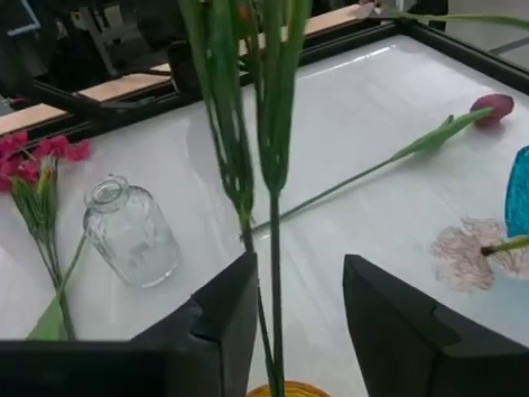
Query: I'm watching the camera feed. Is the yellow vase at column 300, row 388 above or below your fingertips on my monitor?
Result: The yellow vase at column 300, row 388 appears below the fingertips in the frame.
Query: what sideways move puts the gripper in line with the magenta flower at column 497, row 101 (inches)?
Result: 9.4 inches to the right, more or less.
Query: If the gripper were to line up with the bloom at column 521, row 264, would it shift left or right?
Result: For the bloom at column 521, row 264, it's right.
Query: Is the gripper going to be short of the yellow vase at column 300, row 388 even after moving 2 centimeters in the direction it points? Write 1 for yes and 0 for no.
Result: 1
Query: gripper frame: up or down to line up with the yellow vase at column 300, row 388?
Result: Shift down.
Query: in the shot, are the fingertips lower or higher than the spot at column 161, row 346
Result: In the shot, the fingertips appear higher than the spot at column 161, row 346.
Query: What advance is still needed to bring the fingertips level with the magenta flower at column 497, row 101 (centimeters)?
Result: 31.3 centimeters more.
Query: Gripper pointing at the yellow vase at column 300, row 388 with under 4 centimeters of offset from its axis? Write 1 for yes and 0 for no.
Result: 0
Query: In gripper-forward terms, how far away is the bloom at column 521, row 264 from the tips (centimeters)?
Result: Approximately 1.5 centimeters.
